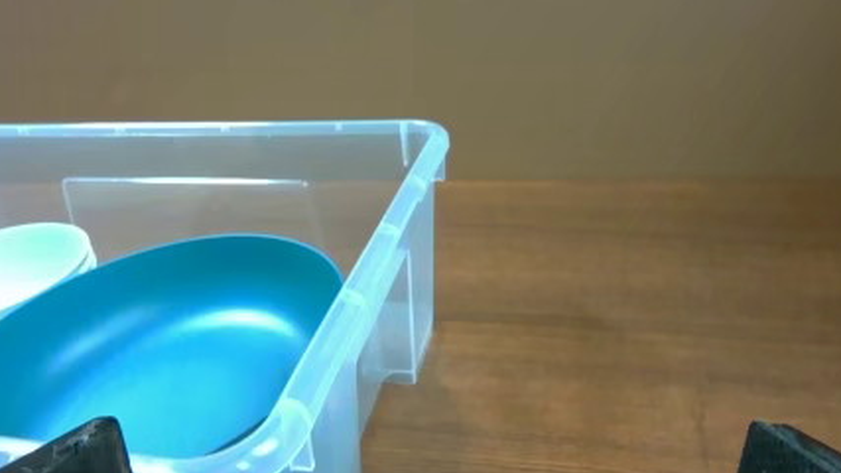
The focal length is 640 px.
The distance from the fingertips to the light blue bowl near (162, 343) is 0.340 m.
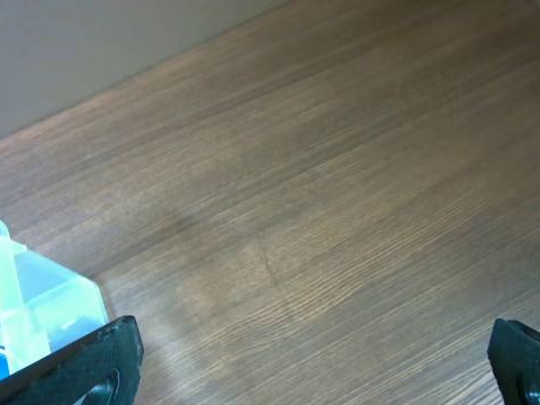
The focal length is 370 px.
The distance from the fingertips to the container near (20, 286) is 0.248 m.
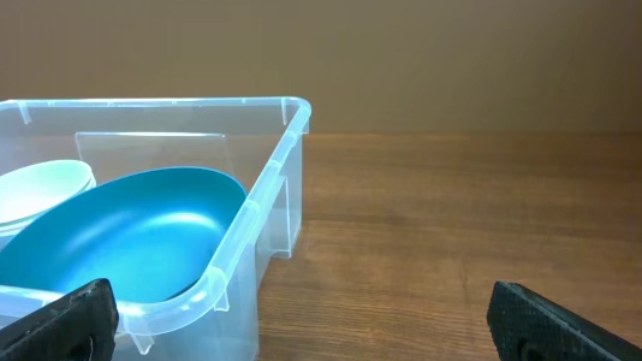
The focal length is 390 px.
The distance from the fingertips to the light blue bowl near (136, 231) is 0.340 m.
